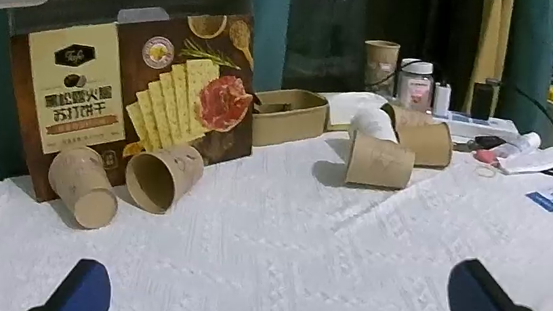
Q: Suppose a straight sweep across the picture passes the tan paper cup at (156, 176) and then the brown cartoon-printed paper cup at (374, 161). Does it end on the left or right side?
A: right
Q: Is pulling the tan paper cup at (156, 176) to the right in the photo a way to move it away from the brown cartoon-printed paper cup at (374, 161)?
A: no
